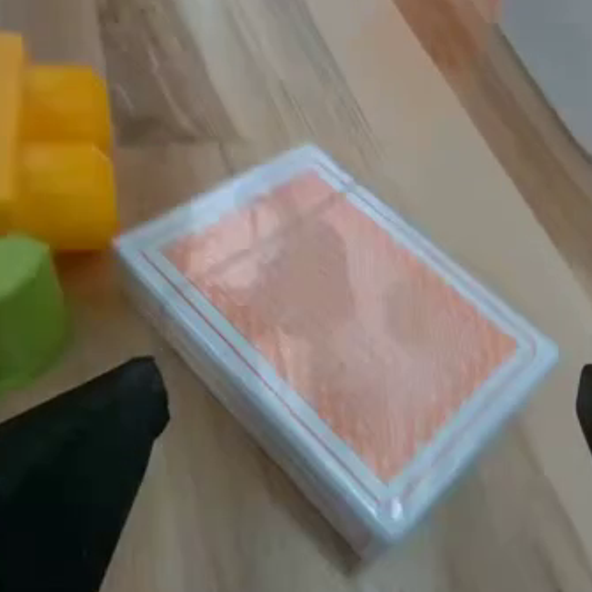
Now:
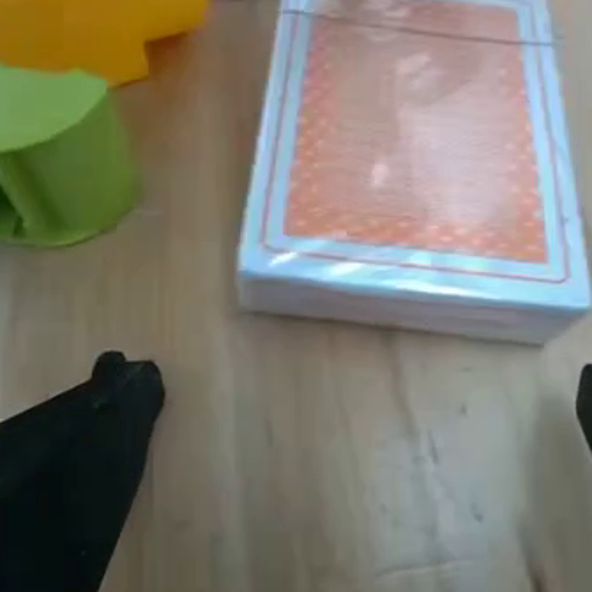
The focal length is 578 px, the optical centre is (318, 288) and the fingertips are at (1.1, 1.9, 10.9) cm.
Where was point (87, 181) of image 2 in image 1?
[23, 332]
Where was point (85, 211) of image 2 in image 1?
[20, 357]
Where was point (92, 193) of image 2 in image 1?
[28, 340]
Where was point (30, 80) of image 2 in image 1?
out of view
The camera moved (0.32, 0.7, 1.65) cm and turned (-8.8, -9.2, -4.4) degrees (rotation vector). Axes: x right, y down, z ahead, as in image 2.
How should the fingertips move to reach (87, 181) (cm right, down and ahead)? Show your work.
In image 1: (23, 332)
Lens distortion: small
Corrected for the turn = (23, 332) rotated by (8.8, 9.2, 4.4) degrees = (132, 225)
Parallax in x = 132 - 87 = 45 px
Pixels from centre = 132 - 318 = -186 px
Depth = (focal length * move right - pixels from centre * move ahead) / parallax = (578 * 0.32 - (-186) * 1.65) / 45 = (184.96 - (-306.9)) / 45 = 491.86 / 45 = 10.9 cm
Right of the camera = (x - centre x) * depth / focal length = (87 - 318) * 10.9 / 578 = -4.4 cm
Down from the camera = (y - centre y) * depth / focal length = (181 - 288) * 10.9 / 578 = -2.0 cm
From the fingertips = (right, down, depth) - fingertips = (-4.4, -2.0, 10.9) - (1.1, 1.9, 10.9) = (-5.5, -3.9, 0.0) cm
Between the fingers? no
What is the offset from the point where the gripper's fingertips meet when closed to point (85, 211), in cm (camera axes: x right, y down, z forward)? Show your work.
In image 1: (20, 357)
Lens distortion: small
Corrected for the turn = (20, 357) rotated by (8.8, 9.2, 4.4) degrees = (129, 248)
Parallax in x = 129 - 85 = 44 px
Pixels from centre = 129 - 318 = -189 px
Depth = (focal length * move right - pixels from centre * move ahead) / parallax = (578 * 0.32 - (-189) * 1.65) / 44 = (184.96 - (-311.85)) / 44 = 496.81 / 44 = 11.3 cm
Right of the camera = (x - centre x) * depth / focal length = (85 - 318) * 11.3 / 578 = -4.6 cm
Down from the camera = (y - centre y) * depth / focal length = (211 - 288) * 11.3 / 578 = -1.5 cm
From the fingertips = (right, down, depth) - fingertips = (-4.6, -1.5, 11.3) - (1.1, 1.9, 10.9) = (-5.7, -3.4, 0.4) cm
Between the fingers? no
